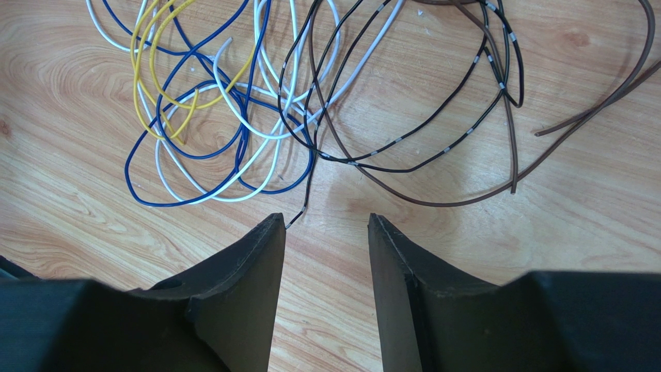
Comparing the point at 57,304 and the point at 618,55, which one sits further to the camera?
the point at 618,55

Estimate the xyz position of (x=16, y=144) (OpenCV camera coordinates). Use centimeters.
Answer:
(-24.1, -3.1, 25.6)

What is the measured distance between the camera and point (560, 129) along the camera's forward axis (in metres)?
0.140

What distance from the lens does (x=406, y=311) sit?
0.245 ft

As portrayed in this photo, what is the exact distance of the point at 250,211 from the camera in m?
0.198

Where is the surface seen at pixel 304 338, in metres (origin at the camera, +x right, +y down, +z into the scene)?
(-0.013, 0.094, 0.202)

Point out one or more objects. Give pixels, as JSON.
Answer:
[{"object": "dark cable", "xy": [302, 207]}]

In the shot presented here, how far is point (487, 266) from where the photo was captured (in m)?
0.160

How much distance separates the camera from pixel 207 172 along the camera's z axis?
0.665ft

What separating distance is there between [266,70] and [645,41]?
0.163 meters

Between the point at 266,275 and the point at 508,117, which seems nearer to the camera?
the point at 266,275

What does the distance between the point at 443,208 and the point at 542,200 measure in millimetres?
42

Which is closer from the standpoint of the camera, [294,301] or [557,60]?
[557,60]

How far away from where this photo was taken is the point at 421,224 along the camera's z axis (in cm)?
16.7

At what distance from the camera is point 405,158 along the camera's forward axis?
16.3cm

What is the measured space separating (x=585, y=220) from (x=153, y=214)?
243mm

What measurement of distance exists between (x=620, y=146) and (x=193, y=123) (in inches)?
8.34

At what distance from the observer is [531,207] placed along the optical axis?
0.149m
